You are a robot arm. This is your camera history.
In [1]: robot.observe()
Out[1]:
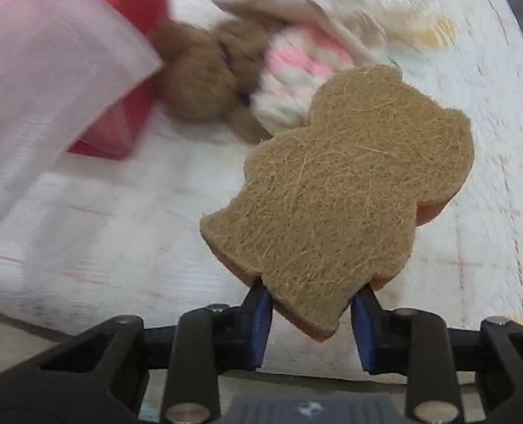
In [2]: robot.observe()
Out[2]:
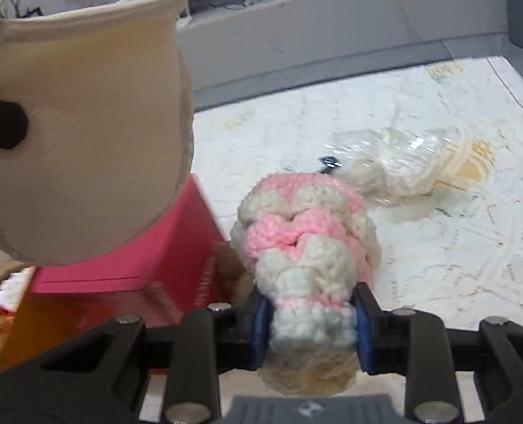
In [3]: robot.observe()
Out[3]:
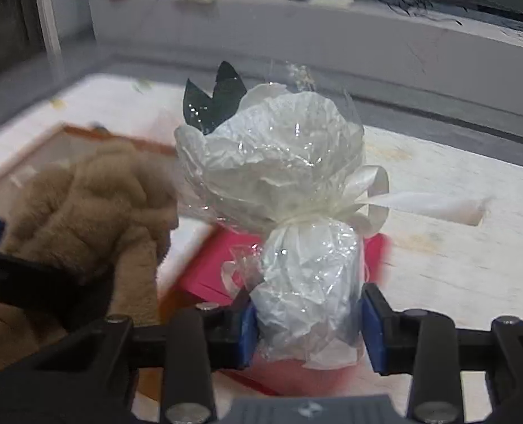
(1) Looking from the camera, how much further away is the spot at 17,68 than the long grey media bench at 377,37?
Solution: Around 26.6 inches
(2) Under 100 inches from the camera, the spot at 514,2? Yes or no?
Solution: Yes
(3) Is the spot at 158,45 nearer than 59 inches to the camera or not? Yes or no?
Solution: No
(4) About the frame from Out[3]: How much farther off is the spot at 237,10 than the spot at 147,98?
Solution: Around 42.1 inches
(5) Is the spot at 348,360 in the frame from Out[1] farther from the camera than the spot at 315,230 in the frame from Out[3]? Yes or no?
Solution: Yes
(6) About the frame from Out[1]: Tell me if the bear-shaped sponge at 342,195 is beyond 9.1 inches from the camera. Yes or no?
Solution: No
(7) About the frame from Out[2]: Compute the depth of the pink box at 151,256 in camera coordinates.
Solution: Around 10.4 inches
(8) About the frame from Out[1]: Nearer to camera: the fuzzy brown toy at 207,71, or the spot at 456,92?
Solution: The fuzzy brown toy at 207,71
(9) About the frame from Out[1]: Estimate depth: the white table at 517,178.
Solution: Around 11.4 inches
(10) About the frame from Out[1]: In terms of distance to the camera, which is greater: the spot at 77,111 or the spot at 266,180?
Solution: The spot at 77,111
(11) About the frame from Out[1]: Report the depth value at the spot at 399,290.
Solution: Around 9.8 inches
